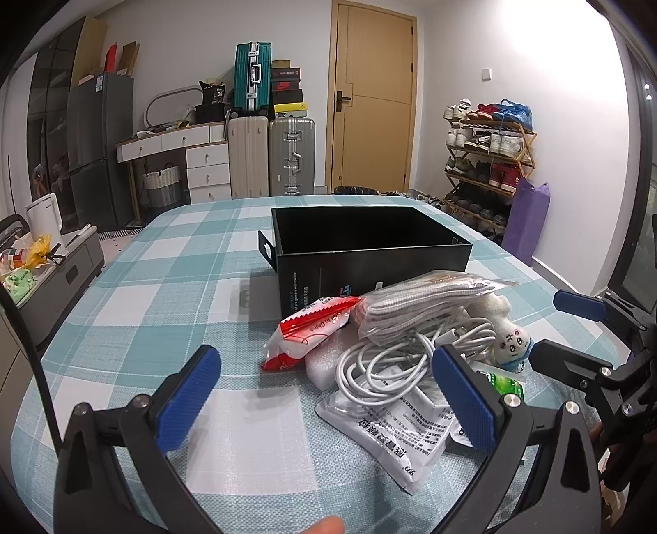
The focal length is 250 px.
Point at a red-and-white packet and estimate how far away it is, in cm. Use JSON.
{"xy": [297, 334], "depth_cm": 13.6}
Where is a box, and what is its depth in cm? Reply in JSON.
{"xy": [281, 97], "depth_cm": 156.7}
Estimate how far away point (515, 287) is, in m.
0.283
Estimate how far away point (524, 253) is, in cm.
115.0
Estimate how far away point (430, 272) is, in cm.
19.7
